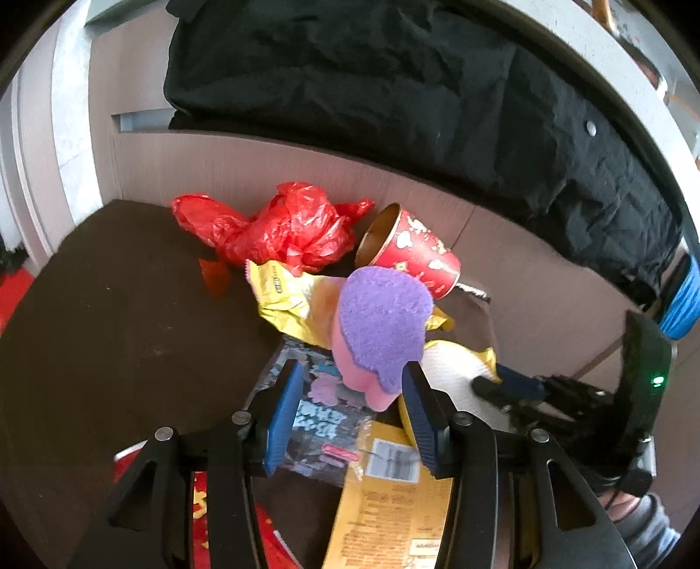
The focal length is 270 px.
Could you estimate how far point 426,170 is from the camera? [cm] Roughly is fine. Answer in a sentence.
The camera is separated from point 426,170 by 20 centimeters.
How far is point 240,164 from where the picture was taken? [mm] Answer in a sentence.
Point 240,164 has a depth from the camera of 227 millimeters.
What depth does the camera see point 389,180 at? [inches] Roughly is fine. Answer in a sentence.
Point 389,180 lies at roughly 9 inches from the camera.
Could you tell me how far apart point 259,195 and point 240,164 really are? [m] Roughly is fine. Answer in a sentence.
distance from point 259,195 to point 240,164 is roughly 0.04 meters
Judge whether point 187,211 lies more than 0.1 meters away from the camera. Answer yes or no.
Yes
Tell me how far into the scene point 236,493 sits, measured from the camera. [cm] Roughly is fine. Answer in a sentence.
The estimated depth of point 236,493 from the camera is 5 centimeters.
